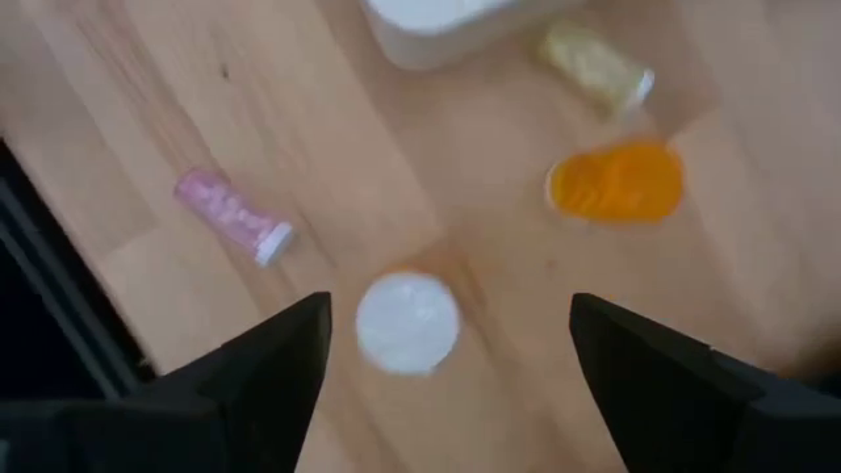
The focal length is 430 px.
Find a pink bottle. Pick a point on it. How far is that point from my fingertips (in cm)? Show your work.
Where the fingertips would meet: pixel (460, 309), depth: about 10.9 cm
Pink bottle: pixel (233, 217), depth: about 22.8 cm
Ahead = object depth - fingertip depth = 22.8 - 10.9 = 11.9 cm
Right of the fingertips: about -11.0 cm
Down from the fingertips: about -2.9 cm
Total distance = sqrt(ahead^2 + right^2 + down^2) = sqrt(11.9^2 + (-11.0)^2 + (-2.9)^2) = 16.5 cm
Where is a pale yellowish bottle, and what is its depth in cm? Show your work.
Pixel: (594, 66)
Edge pixels: (544, 36), (641, 101)
Size in pixels = sqrt((641 - 544)^2 + (101 - 36)^2) = 117 px
True size: about 6.6 cm
Distance from the camera = focal length * true size / size in pixels = 430 * 6.6 / 117 = 24.3 cm
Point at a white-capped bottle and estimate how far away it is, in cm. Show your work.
Pixel: (409, 322)
Edge pixels: (356, 323), (460, 323)
Size in pixels = 460 - 356 = 104 px
True size: about 4.6 cm
Distance from the camera = focal length * true size / size in pixels = 430 * 4.6 / 104 = 19.0 cm
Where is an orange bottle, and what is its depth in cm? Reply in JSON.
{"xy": [616, 181], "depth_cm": 19.9}
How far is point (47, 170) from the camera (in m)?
0.237
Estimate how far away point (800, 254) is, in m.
0.268
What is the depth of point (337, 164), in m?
0.245
